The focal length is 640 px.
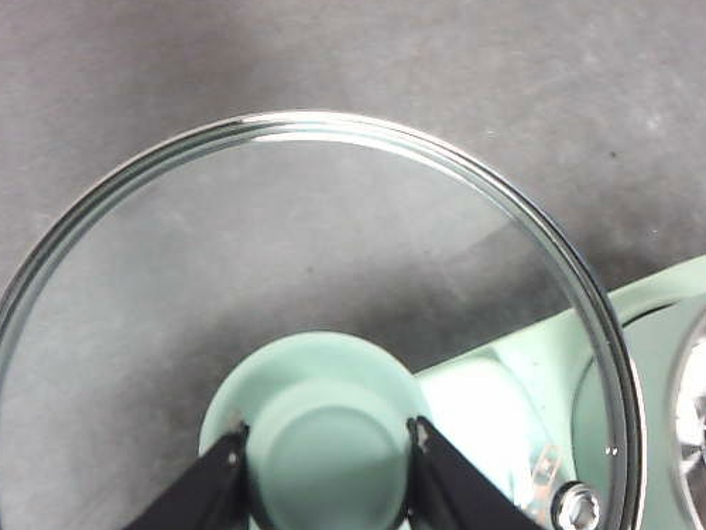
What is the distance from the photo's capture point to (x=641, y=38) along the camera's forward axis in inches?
18.71

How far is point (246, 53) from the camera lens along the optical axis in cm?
43.7

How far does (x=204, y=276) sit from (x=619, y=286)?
0.880 ft

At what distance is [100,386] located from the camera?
0.372 m

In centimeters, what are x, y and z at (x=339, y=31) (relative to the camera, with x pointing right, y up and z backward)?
(-0.9, 16.1, -45.0)

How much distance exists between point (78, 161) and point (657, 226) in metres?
0.381

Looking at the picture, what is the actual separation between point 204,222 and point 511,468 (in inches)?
9.17

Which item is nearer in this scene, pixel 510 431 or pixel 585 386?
pixel 510 431

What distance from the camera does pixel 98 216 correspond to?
151 millimetres

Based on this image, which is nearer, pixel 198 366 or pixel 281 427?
pixel 281 427

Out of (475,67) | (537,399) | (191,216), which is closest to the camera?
(537,399)

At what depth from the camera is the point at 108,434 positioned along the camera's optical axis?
0.366m

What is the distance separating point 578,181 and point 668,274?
0.087 m

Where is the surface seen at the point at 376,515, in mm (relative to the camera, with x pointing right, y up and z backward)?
(4, -41, -104)

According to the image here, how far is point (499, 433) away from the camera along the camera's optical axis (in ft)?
1.002

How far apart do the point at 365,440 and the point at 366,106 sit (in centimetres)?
35.9

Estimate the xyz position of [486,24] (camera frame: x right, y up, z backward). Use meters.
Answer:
(0.094, 0.169, -0.465)

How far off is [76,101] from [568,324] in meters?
0.331

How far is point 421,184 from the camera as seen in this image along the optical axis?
0.428 meters

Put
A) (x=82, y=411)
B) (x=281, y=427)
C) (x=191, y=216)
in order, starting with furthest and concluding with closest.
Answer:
(x=191, y=216) > (x=82, y=411) > (x=281, y=427)

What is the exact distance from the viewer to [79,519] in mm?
353

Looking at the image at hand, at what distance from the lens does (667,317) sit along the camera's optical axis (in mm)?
309

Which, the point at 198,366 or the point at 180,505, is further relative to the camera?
the point at 198,366
